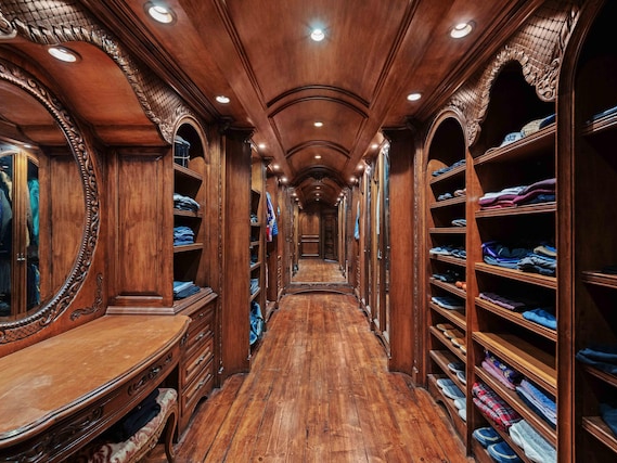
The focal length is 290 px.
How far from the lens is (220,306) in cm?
270

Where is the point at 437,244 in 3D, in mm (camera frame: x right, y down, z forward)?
(1164, 117, 2564)

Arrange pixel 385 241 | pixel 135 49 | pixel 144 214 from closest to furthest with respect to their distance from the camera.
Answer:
pixel 135 49
pixel 144 214
pixel 385 241

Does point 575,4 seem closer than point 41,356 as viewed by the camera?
Yes

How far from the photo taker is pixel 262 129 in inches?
122

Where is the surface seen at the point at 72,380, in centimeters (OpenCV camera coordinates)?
(-90, 56, 113)

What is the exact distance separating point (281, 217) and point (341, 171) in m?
1.60

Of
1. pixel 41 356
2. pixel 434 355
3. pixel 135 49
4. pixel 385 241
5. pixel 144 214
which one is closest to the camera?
pixel 41 356

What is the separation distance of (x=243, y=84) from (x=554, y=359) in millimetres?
2583

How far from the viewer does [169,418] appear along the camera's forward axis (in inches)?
66.1

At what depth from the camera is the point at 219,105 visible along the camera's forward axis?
8.11ft

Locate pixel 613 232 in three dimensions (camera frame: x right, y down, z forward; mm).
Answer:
(1115, 4, 1018)

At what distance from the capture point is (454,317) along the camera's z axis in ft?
6.81

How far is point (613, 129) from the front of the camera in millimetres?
968

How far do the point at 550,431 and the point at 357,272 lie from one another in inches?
197

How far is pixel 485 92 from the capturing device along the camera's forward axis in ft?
5.44

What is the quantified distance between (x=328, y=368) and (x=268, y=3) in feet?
10.1

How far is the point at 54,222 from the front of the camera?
162 cm

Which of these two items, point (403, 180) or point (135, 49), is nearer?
point (135, 49)

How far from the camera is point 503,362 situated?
1.62 meters

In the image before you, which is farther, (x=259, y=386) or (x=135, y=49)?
(x=259, y=386)

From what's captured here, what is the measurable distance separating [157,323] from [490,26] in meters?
2.51

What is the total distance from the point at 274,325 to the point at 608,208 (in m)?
4.05
